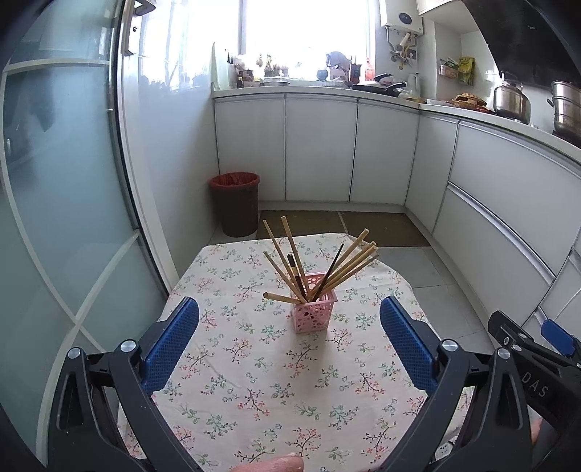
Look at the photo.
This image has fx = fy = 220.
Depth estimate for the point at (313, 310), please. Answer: 38.3 centimeters.
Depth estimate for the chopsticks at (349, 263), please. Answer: 36.7 centimeters.
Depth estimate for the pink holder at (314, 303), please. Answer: 37.1 centimeters.
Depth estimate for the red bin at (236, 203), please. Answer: 108.2 centimeters.
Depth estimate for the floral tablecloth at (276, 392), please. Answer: 31.6 centimeters.
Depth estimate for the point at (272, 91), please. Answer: 101.2 centimeters.
